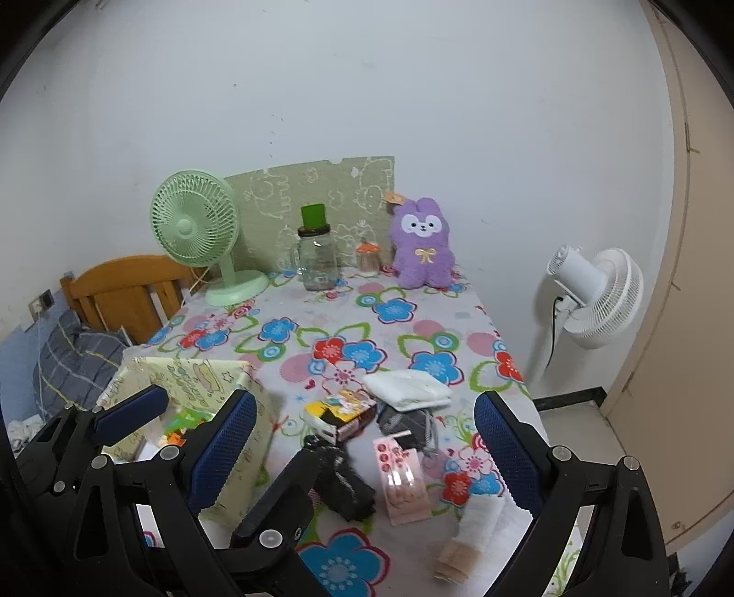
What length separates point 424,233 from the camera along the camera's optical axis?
0.59 meters

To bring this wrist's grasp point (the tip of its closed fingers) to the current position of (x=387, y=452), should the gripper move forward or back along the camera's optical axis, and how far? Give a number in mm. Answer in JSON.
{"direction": "forward", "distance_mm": 127}

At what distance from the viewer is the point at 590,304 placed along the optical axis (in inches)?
21.92

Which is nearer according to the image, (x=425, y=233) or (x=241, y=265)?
(x=425, y=233)

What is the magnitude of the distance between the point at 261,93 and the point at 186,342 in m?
0.62

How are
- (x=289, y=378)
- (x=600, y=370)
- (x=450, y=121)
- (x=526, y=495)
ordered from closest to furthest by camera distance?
1. (x=526, y=495)
2. (x=289, y=378)
3. (x=450, y=121)
4. (x=600, y=370)

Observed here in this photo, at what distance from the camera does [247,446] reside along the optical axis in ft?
0.78

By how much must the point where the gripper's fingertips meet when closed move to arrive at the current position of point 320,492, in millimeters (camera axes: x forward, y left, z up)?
(102, 43, -135)

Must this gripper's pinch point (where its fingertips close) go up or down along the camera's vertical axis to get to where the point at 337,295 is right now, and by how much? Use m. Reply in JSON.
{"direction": "up", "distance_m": 0.079}

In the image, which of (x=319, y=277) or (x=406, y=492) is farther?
(x=319, y=277)

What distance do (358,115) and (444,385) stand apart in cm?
61.3

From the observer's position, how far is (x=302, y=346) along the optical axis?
18.20 inches

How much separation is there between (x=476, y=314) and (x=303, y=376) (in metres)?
0.33

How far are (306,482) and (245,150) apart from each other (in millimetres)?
755

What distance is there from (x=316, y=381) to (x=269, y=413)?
0.10 metres

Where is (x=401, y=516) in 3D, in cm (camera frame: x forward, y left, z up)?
(21.5, -3.5, -19.0)

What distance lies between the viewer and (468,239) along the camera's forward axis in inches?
27.62

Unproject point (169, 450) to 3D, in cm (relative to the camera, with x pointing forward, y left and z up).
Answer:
(6.7, 6.2, -4.3)

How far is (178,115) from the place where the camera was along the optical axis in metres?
0.52

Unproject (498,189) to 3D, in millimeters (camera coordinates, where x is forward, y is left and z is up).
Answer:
(624, -348, 325)

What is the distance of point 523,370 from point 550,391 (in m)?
0.27

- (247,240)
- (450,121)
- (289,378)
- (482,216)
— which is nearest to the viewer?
(289,378)

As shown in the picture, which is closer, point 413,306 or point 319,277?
point 413,306

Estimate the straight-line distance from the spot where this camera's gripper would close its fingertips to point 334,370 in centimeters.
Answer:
28.4

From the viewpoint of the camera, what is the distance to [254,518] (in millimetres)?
67

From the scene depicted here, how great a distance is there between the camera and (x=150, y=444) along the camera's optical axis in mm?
268

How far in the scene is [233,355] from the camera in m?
0.45
